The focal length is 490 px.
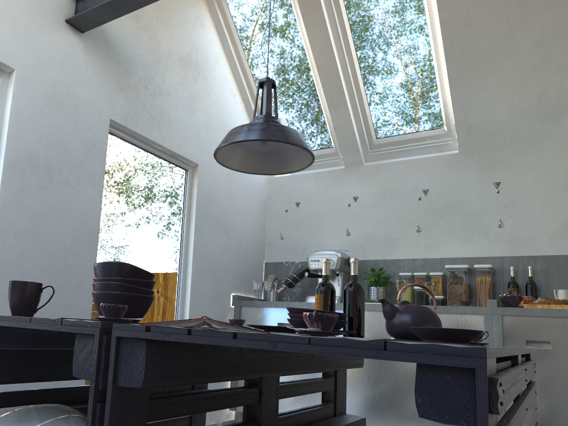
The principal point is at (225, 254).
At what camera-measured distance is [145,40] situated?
3545 millimetres

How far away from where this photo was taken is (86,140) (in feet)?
10.0

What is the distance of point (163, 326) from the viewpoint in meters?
1.15

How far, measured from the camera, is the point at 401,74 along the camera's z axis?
3990mm

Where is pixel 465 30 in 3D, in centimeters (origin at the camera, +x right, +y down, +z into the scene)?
(174, -160, 346)

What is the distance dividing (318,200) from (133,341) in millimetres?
3807

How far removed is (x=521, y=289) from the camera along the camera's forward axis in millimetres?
3607

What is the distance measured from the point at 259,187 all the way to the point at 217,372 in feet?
12.2

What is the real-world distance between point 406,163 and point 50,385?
3.37m

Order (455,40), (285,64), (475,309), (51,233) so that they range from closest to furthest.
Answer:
(51,233) < (475,309) < (455,40) < (285,64)

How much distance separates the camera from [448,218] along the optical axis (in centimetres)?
398

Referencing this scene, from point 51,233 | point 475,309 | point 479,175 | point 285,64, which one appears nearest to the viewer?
point 51,233

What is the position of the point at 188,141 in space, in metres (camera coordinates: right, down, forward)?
(-0.28, -0.92, 3.93)

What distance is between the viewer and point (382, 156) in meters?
4.41

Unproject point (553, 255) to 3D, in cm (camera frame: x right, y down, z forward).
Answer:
(240, 1, 353)

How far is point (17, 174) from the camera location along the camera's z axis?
265 centimetres

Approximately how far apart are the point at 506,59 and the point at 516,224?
3.96ft

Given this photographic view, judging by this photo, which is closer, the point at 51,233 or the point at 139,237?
the point at 51,233

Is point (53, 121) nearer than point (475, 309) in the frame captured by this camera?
Yes

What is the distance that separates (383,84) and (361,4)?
0.66 metres

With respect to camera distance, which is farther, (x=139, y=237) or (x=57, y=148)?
(x=139, y=237)

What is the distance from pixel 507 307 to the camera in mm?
3155

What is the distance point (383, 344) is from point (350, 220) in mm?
3804
